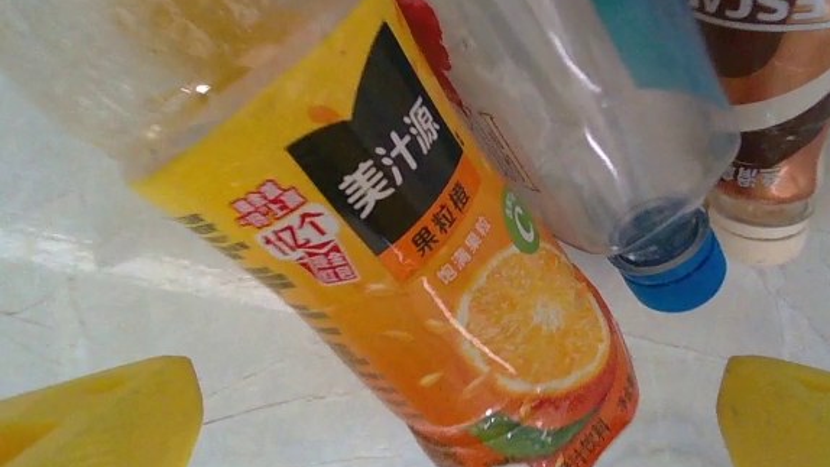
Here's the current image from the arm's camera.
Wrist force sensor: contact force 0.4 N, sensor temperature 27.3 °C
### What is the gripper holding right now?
Nothing

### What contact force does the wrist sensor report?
The wrist sensor reports a contact force of 0.4 N.

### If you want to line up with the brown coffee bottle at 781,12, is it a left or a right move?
Right.

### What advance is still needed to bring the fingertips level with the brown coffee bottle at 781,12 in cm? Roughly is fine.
Around 8cm.

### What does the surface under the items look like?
It is a pale, whitish-grey surface with a marble-like pattern.

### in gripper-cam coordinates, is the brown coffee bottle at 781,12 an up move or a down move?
Up.

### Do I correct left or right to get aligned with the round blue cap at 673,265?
Right.

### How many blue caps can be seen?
There is one blue cap.

